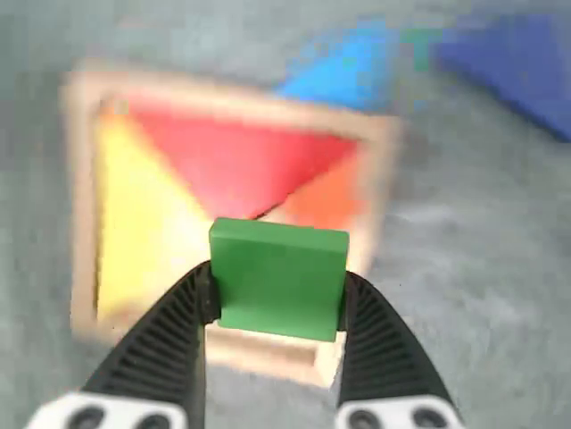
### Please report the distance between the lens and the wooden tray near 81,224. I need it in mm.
~170 mm

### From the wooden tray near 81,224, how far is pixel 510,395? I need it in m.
~0.207 m

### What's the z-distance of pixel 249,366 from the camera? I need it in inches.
~7.3 in

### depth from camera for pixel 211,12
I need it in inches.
~6.1 in

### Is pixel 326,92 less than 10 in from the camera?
yes

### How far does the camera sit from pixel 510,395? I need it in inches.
~7.4 in

